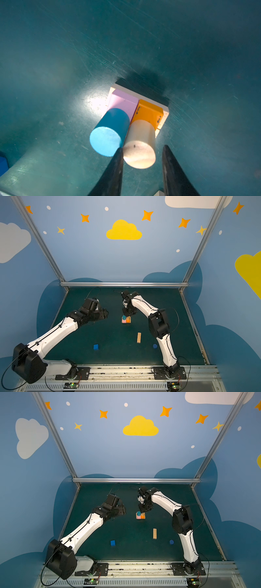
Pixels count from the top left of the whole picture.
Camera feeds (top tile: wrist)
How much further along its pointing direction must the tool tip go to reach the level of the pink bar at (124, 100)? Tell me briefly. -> Approx. 3.5 centimetres.
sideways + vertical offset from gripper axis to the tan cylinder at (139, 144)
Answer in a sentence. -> Move 0.1 centimetres to the right and 0.8 centimetres up.
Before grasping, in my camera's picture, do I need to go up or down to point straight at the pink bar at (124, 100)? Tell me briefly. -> Up, as the camera sees it.
